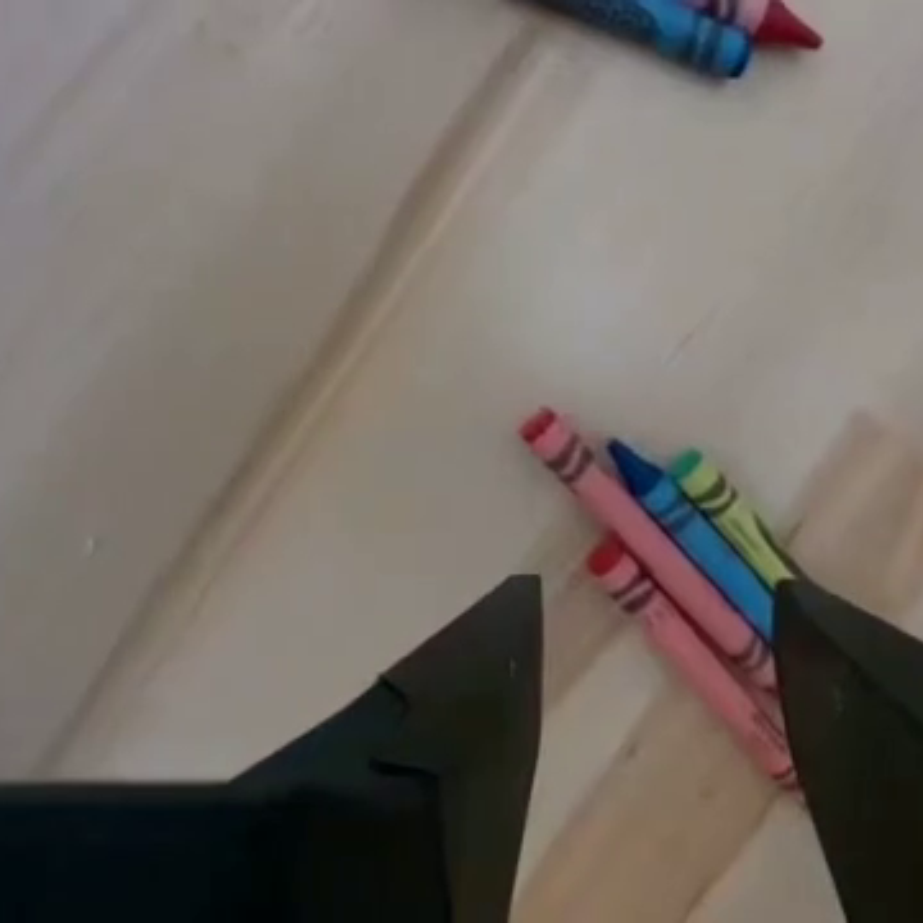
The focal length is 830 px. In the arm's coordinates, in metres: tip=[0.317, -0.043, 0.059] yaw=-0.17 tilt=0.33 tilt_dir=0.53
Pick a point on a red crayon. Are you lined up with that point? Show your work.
Red crayon: pixel (555, 439)
Going straight down, the gripper lands at: (555, 519)
Gap right in the image: about -0.001 m
Gap up in the image: about 0.017 m
Image right, in the arm's axes = (cos(yaw), sin(yaw)) = (cos(-0.17), sin(-0.17)) = (0.986, -0.169)
Image up, in the arm's axes = (-sin(yaw), cos(yaw)) = (0.169, 0.986)
Move = gap right * image right + gap up * image up = -0.001 * (0.986, -0.169) + 0.017 * (0.169, 0.986) = (0.002, 0.017) m
New position = tip + move = (0.317, -0.043) + (0.002, 0.017) = (0.319, -0.026) m
Length of the move = sqrt(0.002^2 + 0.017^2) = 0.017 m
Lined up (within 0.02 m)? 0.017 < 0.02, so yes
